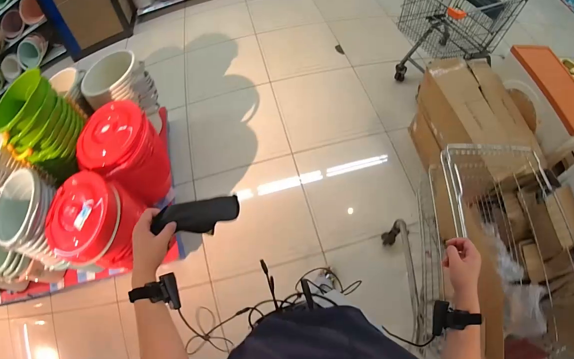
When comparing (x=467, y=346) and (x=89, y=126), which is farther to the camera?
(x=89, y=126)

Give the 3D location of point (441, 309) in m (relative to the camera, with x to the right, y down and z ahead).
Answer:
(0.295, 0.250, 0.498)

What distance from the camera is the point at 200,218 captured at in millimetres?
597

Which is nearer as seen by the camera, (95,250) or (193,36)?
(95,250)

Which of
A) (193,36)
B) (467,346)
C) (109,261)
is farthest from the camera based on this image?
(193,36)

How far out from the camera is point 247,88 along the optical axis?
6.562 ft

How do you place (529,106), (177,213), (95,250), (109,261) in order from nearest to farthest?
(177,213)
(95,250)
(109,261)
(529,106)

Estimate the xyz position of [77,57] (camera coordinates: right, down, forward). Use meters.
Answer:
(-2.067, -1.206, 2.313)

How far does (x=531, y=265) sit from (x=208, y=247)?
158.9 cm

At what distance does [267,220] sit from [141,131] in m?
0.780

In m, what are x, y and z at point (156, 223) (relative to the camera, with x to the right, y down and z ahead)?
(-0.248, 0.080, 0.541)

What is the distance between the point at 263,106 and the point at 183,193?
0.744m

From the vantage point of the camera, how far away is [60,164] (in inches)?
41.79

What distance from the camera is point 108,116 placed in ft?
3.564

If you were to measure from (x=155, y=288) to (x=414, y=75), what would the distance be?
2.025 metres

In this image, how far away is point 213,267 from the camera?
1.474 meters

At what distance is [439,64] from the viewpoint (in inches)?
53.23

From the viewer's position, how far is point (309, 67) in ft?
6.499

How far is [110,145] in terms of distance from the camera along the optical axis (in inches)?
43.26

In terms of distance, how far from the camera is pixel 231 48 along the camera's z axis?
2184 millimetres

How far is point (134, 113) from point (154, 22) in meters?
1.999

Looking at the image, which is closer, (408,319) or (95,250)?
(95,250)

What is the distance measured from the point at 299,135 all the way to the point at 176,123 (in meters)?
0.803
